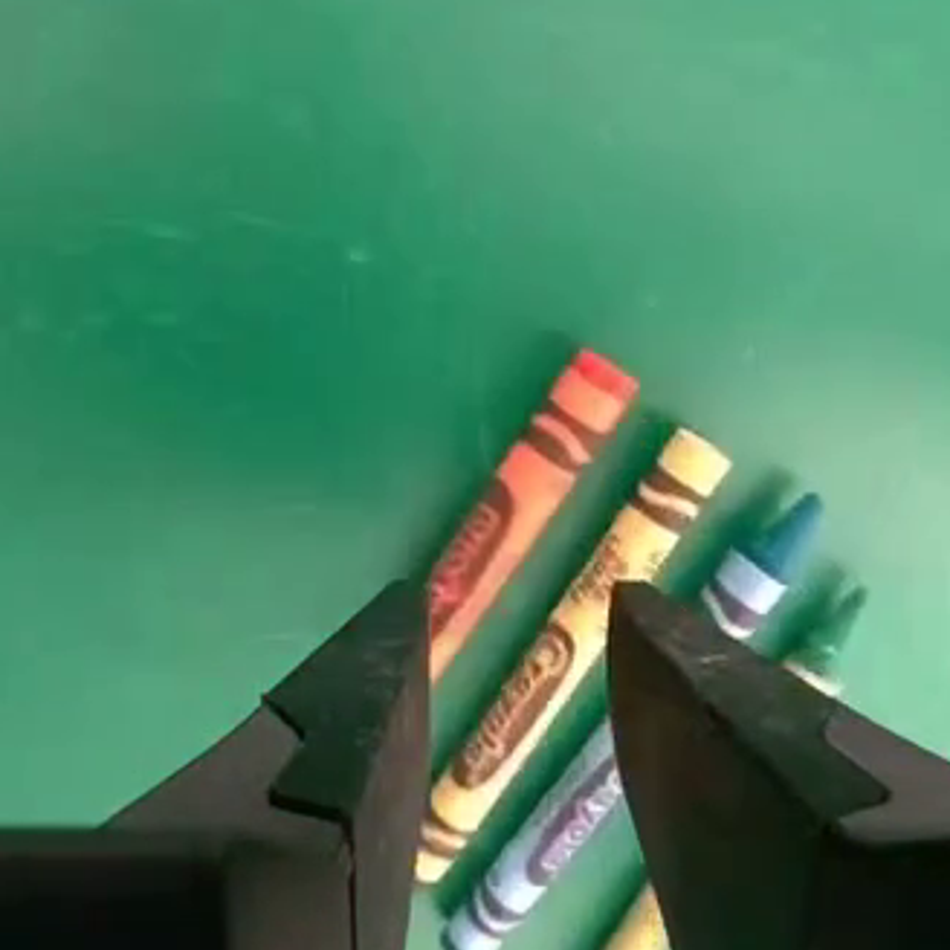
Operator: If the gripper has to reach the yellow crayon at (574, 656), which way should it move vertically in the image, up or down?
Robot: down
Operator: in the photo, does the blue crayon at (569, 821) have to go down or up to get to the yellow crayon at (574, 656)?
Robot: up
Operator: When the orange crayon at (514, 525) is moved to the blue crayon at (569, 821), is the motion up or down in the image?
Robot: down
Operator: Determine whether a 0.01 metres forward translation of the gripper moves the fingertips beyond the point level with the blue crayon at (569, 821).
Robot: no
